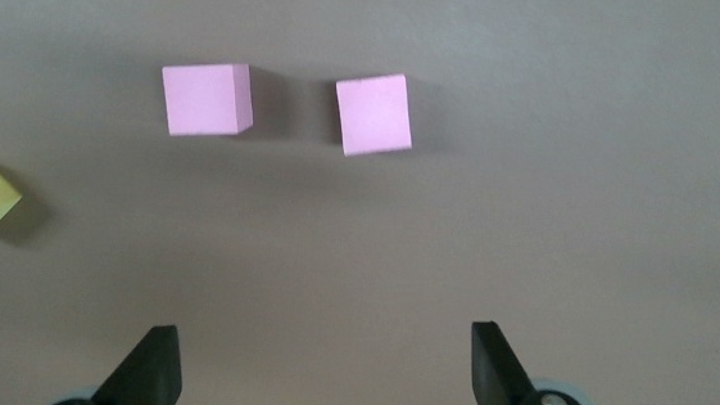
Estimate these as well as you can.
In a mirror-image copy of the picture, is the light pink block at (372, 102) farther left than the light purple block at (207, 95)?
yes

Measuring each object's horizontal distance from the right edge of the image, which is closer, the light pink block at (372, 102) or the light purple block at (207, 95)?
the light pink block

